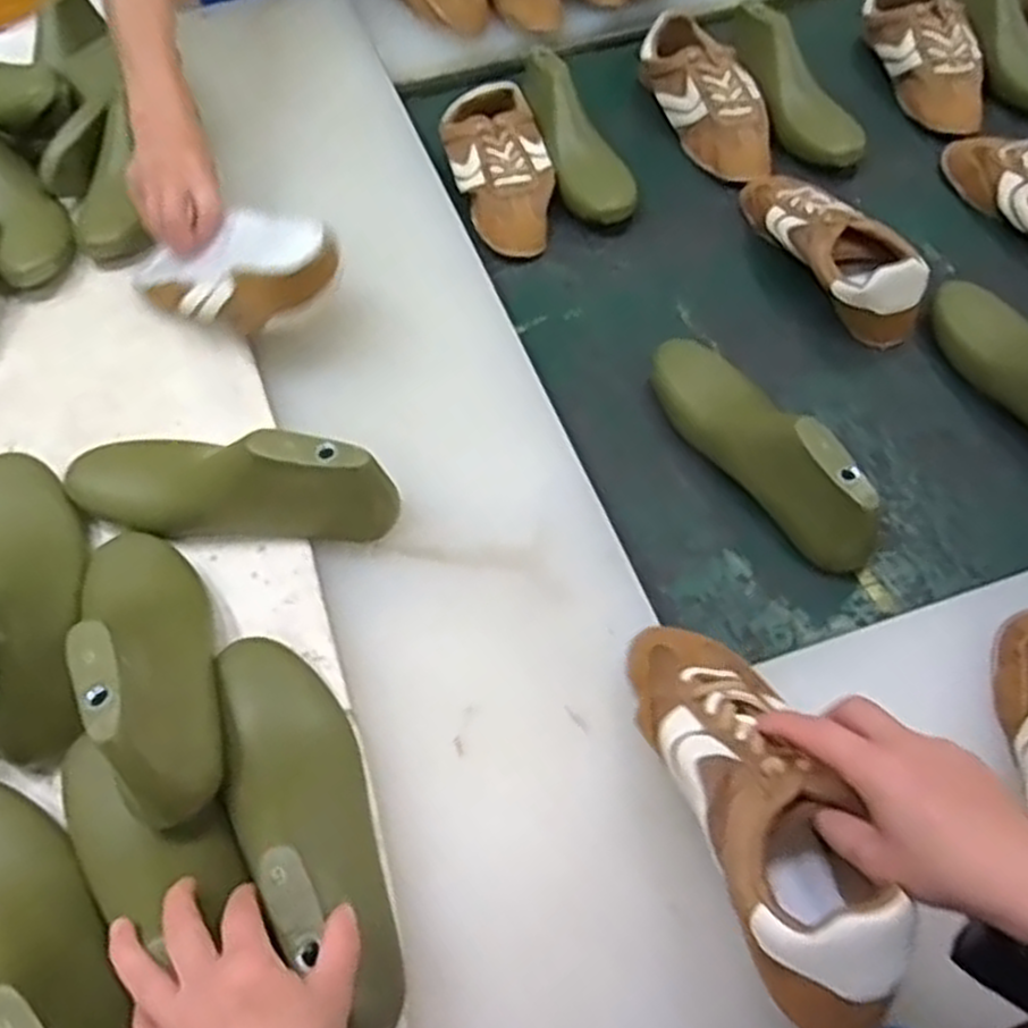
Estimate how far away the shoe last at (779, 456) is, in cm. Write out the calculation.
Edge pixels: (660, 344), (874, 552)
Real span ≈ 24.5 cm
Span in pixels = √((874 - 660)² + (552 - 344)²) = 298 px
Focal length ≈ 910 px
Distance from the camera = focal length × real span / span in pixels = 910 × 24.5 / 298 = 74.8 cm
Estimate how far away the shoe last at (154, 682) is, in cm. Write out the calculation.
Edge pixels: (134, 531), (154, 828)
Real span ≈ 19.5 cm
Span in pixels = √((154 - 134)² + (828 - 531)²) = 298 px
Distance from the camera = focal length × real span / span in pixels = 910 × 19.5 / 298 = 59.5 cm
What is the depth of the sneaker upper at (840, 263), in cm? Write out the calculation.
Edge pixels: (757, 178), (907, 339)
Real span ≈ 21.6 cm
Span in pixels = √((907 - 757)² + (339 - 178)²) = 220 px
Distance from the camera = focal length × real span / span in pixels = 910 × 21.6 / 220 = 89.3 cm
